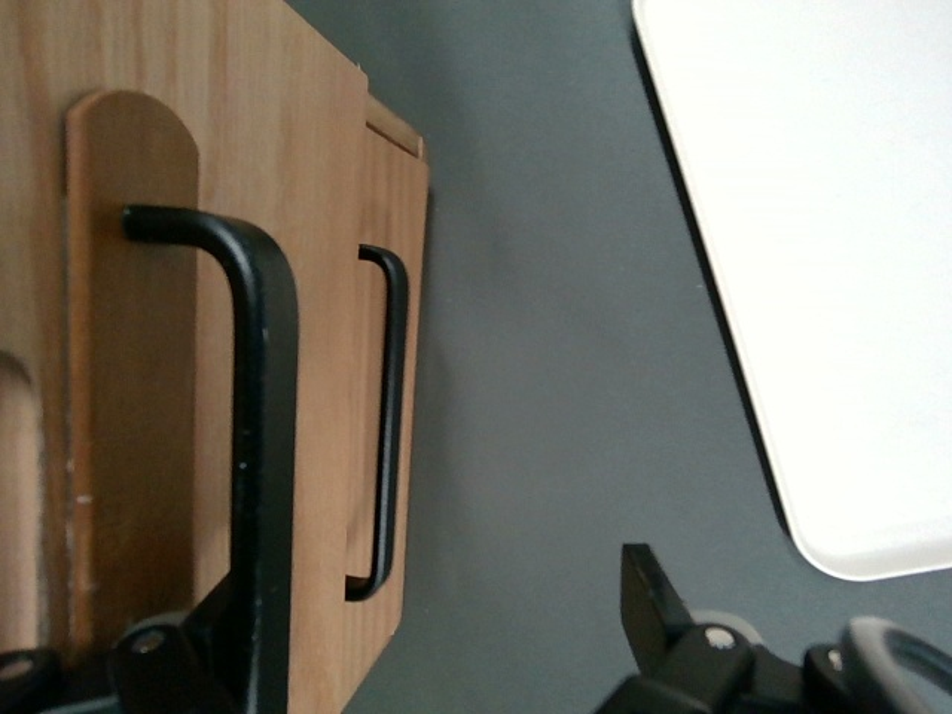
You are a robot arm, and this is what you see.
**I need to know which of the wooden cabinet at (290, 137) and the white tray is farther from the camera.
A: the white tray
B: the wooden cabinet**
A

